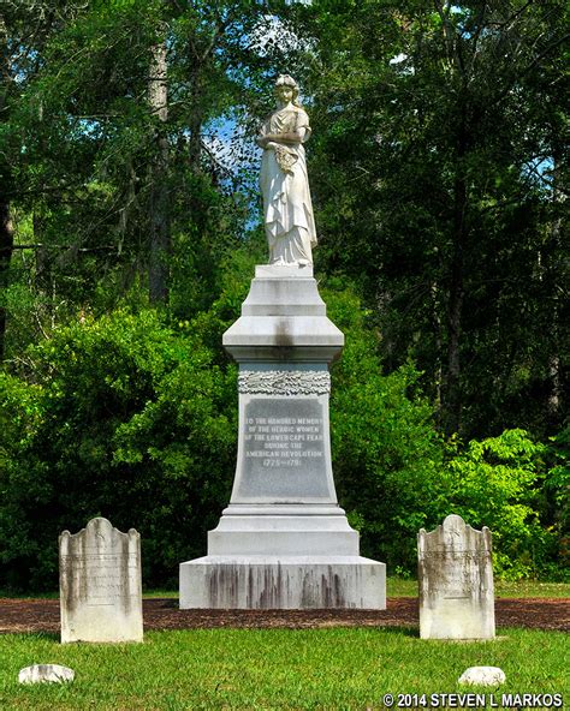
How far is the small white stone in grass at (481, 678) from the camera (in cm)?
939.1
